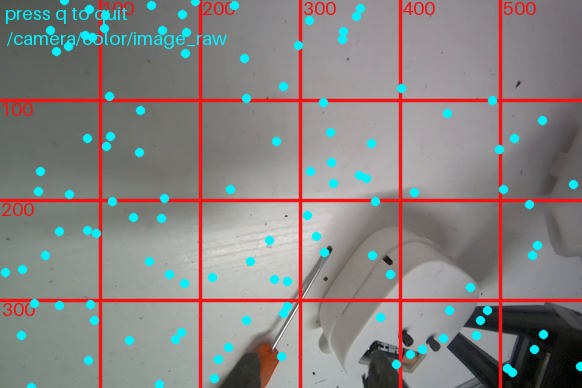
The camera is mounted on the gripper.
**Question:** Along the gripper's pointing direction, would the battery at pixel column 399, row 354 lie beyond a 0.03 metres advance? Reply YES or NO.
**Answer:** YES.

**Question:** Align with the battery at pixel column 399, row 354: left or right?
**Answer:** That's right.

